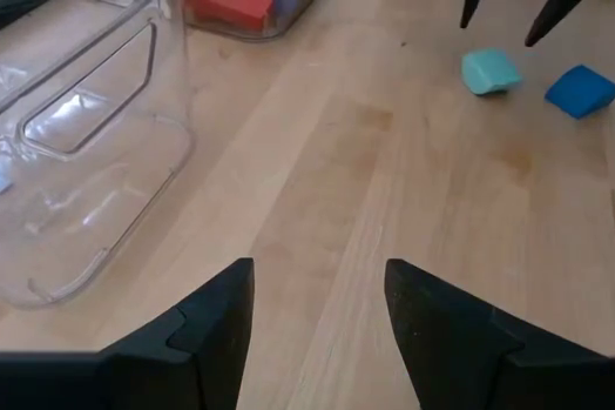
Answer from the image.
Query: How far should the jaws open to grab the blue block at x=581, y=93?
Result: 3.5 cm
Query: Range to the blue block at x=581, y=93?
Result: 26.5 cm
